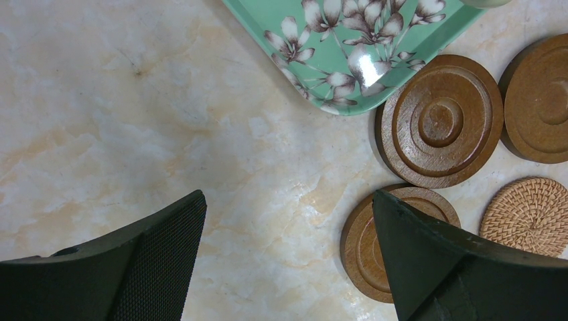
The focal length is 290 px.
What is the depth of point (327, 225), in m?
0.25
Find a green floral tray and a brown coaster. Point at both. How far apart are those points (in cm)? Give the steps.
Green floral tray: pixel (347, 47), depth ≈ 22.0 cm
Brown coaster: pixel (439, 122), depth ≈ 23.8 cm
Gap in the image plane ≈ 9.6 cm
Depth gap = 23.8 − 22.0 = 1.8 cm
Total distance = √(gap in the image plane² + depth gap²) = √(9.6² + 1.8²) = 9.8 cm
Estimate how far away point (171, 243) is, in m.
0.10
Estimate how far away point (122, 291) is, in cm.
7.4
